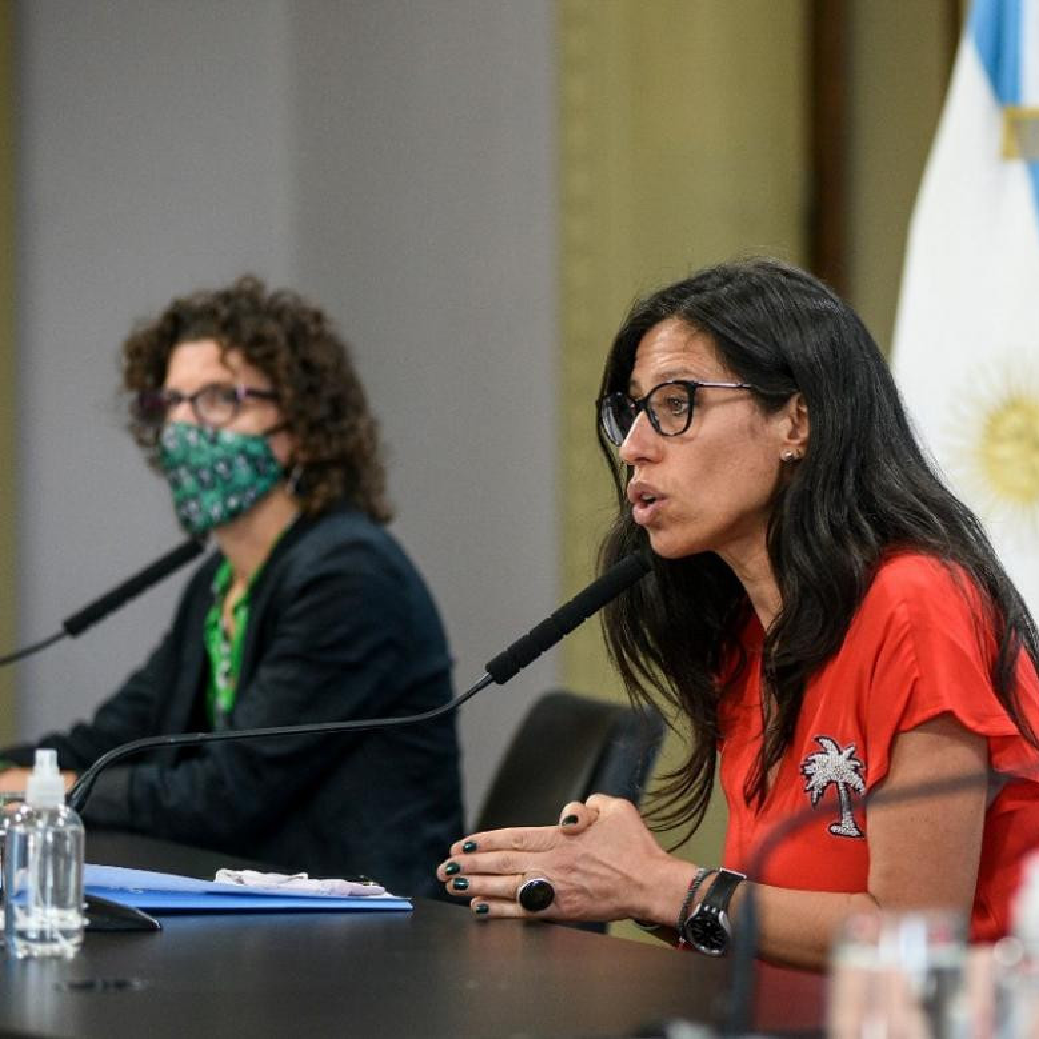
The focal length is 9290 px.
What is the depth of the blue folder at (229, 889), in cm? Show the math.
Opposite edges: (84, 887), (411, 902)
Physical size ~ 23.6 cm
Apparent size = sqrt((411 - 84)**2 + (902 - 887)**2) = 327 px
Distance from the camera = focal length * physical size / apparent size = 9290 * 23.6 / 327 = 670.5 cm
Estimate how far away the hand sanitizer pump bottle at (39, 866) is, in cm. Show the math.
Opposite edges: (45, 749), (43, 957)
Physical size ~ 14.6 cm
Apparent size = sqrt((45 - 43)**2 + (957 - 749)**2) = 208 px
Distance from the camera = focal length * physical size / apparent size = 9290 * 14.6 / 208 = 652.1 cm
